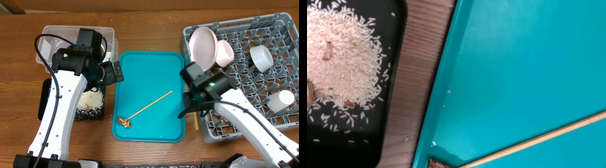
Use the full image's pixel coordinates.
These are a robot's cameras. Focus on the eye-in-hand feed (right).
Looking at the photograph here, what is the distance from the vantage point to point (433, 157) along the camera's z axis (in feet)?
1.003

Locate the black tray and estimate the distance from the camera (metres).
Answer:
[362, 150], 0.292 metres

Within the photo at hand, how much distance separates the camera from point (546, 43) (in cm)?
28.8

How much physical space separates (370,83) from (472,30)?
12.0 cm

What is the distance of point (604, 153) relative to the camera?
0.330 metres

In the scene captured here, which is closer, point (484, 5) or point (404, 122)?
point (484, 5)

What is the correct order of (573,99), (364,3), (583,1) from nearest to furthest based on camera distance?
(364,3), (583,1), (573,99)

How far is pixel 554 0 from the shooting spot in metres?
0.278

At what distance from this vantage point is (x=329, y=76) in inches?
10.55

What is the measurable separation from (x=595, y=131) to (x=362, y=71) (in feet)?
0.933

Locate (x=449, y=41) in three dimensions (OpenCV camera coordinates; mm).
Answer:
(-7, -42, 266)

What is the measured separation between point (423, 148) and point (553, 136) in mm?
157

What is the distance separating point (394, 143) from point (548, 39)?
20.8cm

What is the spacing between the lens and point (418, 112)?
0.962 feet

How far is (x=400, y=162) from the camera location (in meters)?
0.305

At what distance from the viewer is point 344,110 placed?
0.281m

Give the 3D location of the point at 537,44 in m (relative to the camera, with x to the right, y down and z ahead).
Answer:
(0.090, -0.043, 0.288)

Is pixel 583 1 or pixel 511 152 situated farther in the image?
pixel 511 152
